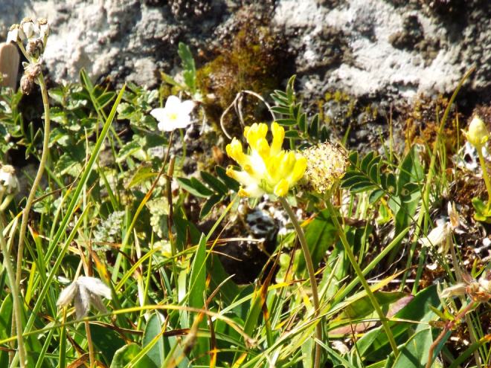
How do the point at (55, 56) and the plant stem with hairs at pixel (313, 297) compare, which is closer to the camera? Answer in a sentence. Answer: When the point at (55, 56) and the plant stem with hairs at pixel (313, 297) are compared by distance to the camera, the closer is the plant stem with hairs at pixel (313, 297).
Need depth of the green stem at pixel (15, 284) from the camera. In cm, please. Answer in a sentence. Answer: In camera coordinates, the green stem at pixel (15, 284) has a depth of 34.5 cm.
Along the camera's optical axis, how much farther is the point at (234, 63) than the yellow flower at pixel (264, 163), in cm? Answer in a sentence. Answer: Depth-wise, the point at (234, 63) exceeds the yellow flower at pixel (264, 163) by 24.3 cm.
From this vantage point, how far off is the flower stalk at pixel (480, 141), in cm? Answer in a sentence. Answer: In this image, the depth of the flower stalk at pixel (480, 141) is roughly 38.8 cm.
